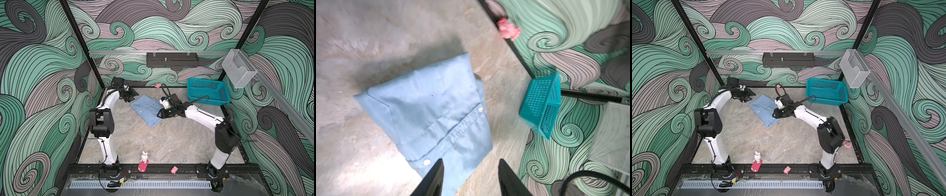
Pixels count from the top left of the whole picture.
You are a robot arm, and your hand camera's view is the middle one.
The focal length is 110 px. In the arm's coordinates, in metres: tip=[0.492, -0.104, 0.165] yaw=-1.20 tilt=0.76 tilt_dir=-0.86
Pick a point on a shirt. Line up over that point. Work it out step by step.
Shirt: pixel (431, 108)
Going straight down, the gripper lands at: (419, 120)
Gap right in the image ≈ 0.023 m
Gap up in the image ≈ 0.012 m
Image right, in the arm's axes = (cos(yaw), sin(yaw)) = (cos(-1.20), sin(-1.20)) = (0.362, -0.932)
Image up, in the arm's axes = (-sin(yaw), cos(yaw)) = (0.932, 0.362)
Move = gap right × image right + gap up × image up = 0.023 × (0.362, -0.932) + 0.012 × (0.932, 0.362) = (0.020, -0.017) m
Goal = tip + move = (0.492, -0.104) + (0.020, -0.017) = (0.512, -0.121) m
Distance to move = √(0.020² + (-0.017)²) = 0.026 m
Lined up to begin with (within 0.02 m)? 0.026 ≥ 0.02, so no
